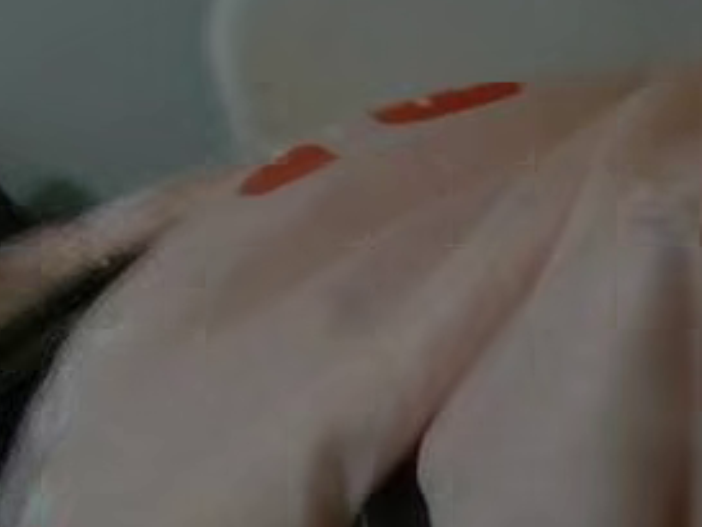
Figure out whether pixel (286, 258) or pixel (471, 235) is nearer the camera. Answer in JSON. -> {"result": "pixel (471, 235)"}
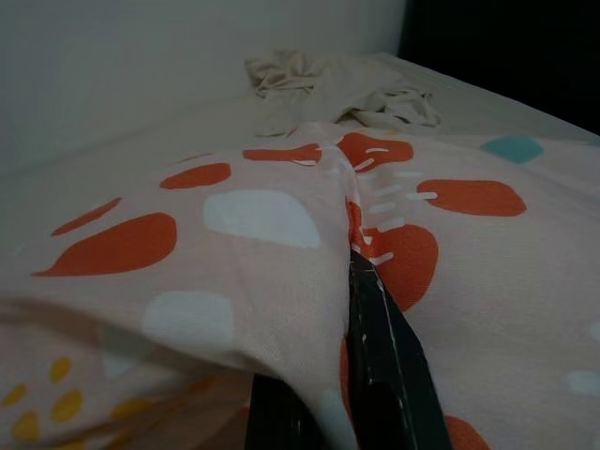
Figure out whether pixel (334, 74) or pixel (104, 306) is nearer the camera. Answer in JSON. -> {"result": "pixel (104, 306)"}
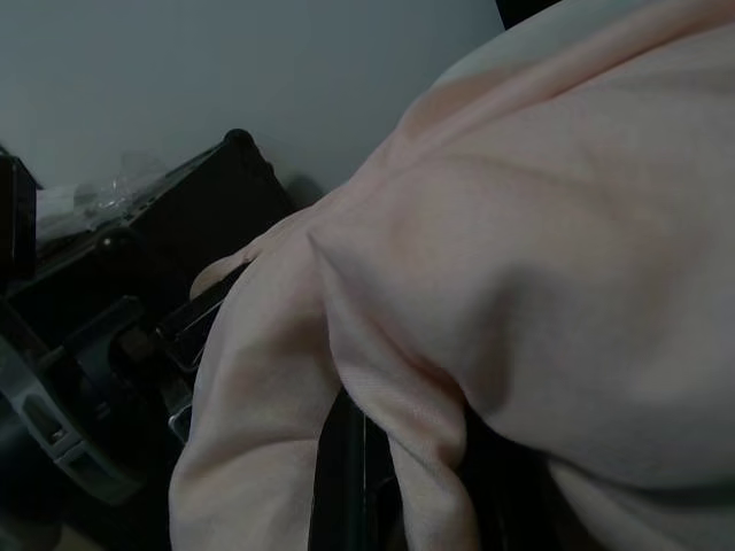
Figure out whether pixel (587, 521) or pixel (120, 489) is nearer the camera. Answer in JSON. -> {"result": "pixel (587, 521)"}
